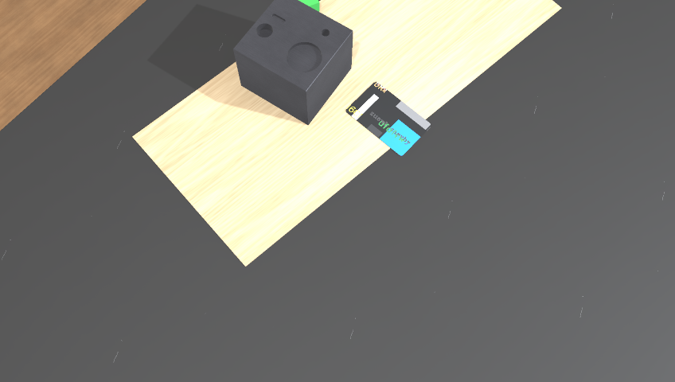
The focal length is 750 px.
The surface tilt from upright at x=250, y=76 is 0 degrees.
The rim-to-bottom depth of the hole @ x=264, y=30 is 1.1 centimetres.
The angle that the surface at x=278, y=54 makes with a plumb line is 90 degrees.
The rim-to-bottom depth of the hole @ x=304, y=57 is 0.5 centimetres.
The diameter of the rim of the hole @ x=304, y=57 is 3.8 centimetres.
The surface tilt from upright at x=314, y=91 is 0 degrees.
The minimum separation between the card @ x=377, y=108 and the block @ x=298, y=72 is 2.5 centimetres.
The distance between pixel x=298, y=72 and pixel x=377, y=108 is 11.7 centimetres.
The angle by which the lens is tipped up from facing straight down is 22 degrees.
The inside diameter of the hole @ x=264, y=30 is 1.8 centimetres.
